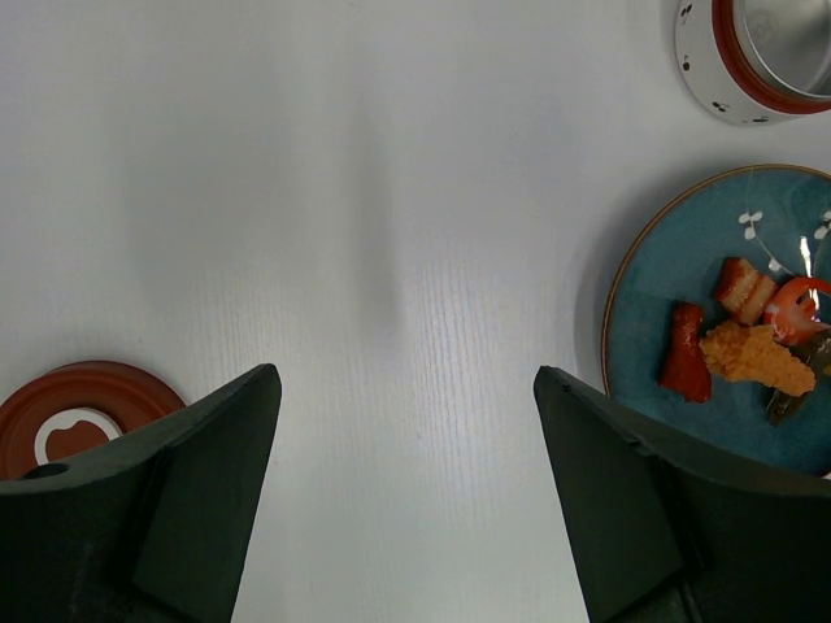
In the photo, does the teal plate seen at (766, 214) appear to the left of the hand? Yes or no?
no
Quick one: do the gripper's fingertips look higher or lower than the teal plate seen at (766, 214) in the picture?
The gripper's fingertips are lower in the picture.
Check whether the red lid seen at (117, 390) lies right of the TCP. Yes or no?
no
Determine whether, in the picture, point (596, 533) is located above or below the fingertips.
Point (596, 533) appears below the fingertips in the picture.
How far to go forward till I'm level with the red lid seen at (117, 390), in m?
About 0.071 m along the axis.
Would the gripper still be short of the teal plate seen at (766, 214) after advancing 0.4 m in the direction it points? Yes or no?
no
